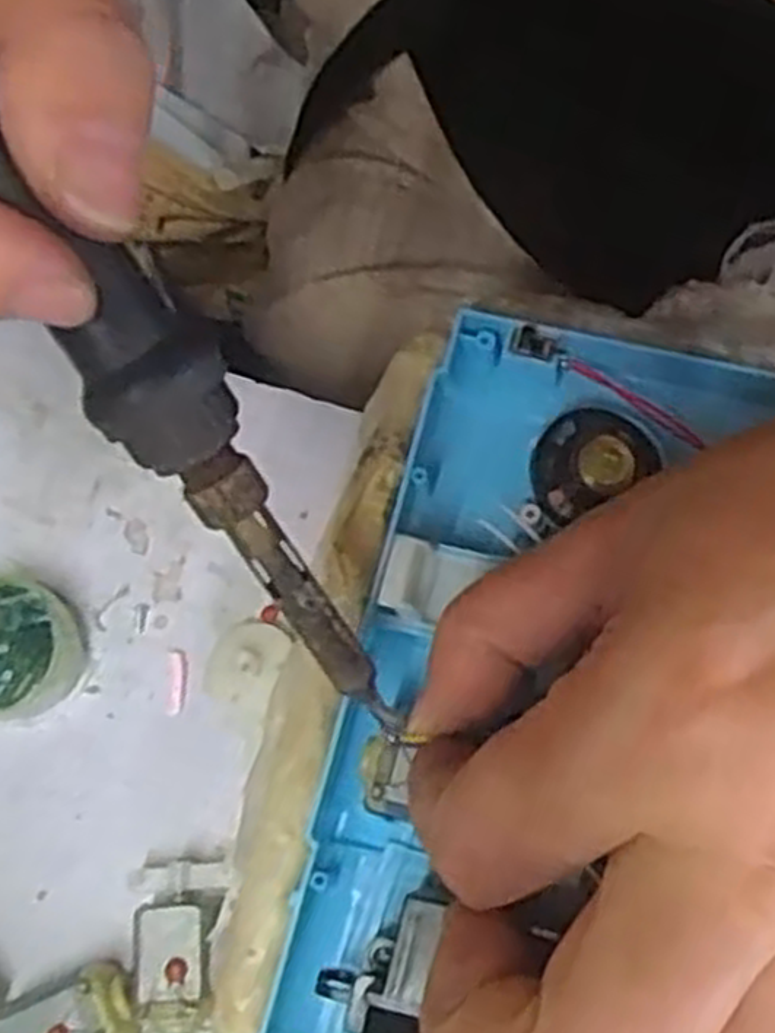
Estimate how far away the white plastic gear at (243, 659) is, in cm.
26.8
